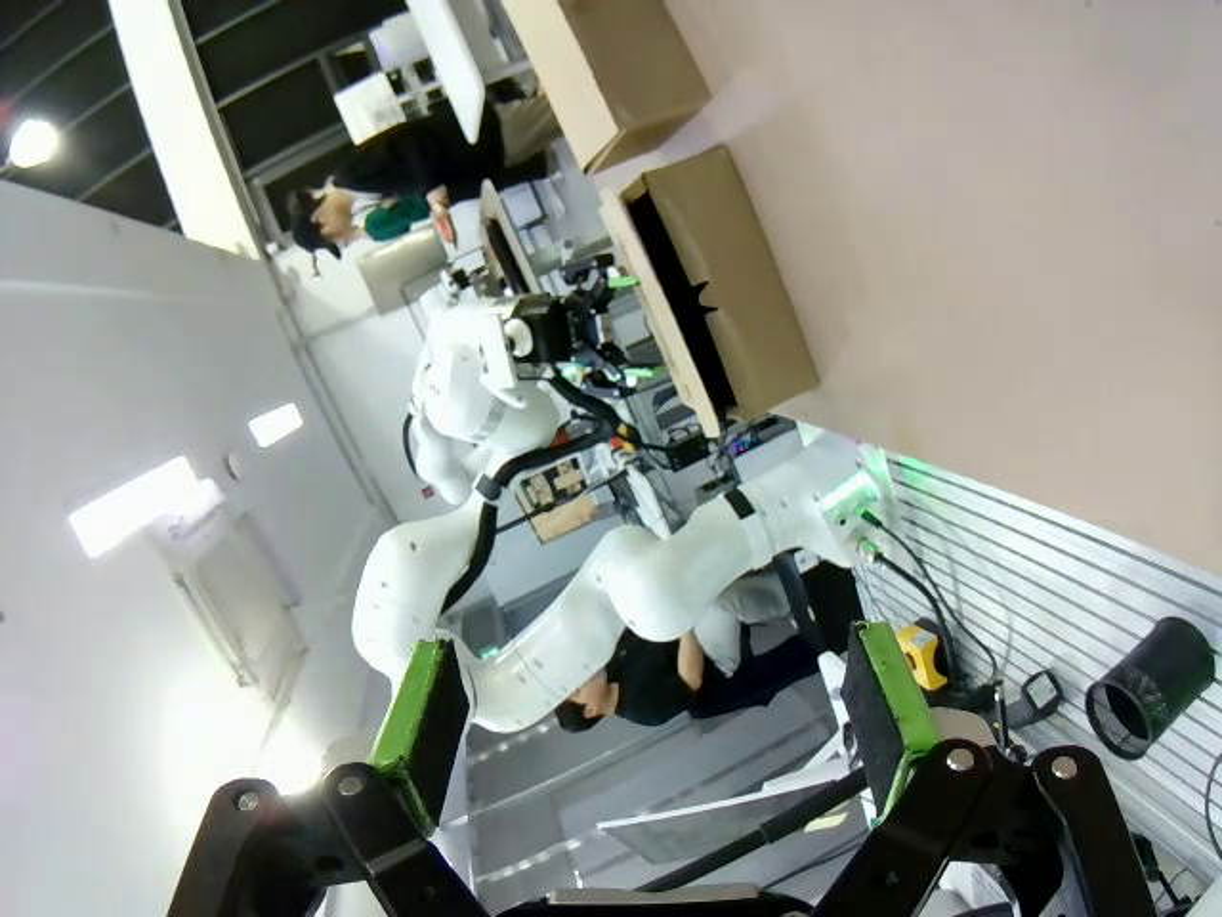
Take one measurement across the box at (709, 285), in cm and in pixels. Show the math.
Actual span ≈ 23.6 cm
Edges: (659, 169), (764, 411)
Span in the image = √((764 - 659)² + (411 - 169)²) = 264 px
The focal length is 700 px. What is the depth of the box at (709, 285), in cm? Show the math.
Distance from the camera = focal length · actual span / span in the image = 700 · 23.6 / 264 = 62.6 cm
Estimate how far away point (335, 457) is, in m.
5.24
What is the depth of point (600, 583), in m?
0.94
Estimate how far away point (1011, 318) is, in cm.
34.8
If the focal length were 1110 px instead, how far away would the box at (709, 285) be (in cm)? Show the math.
Distance from the camera = focal length · actual span / span in the image = 1110 · 23.6 / 264 = 99.2 cm
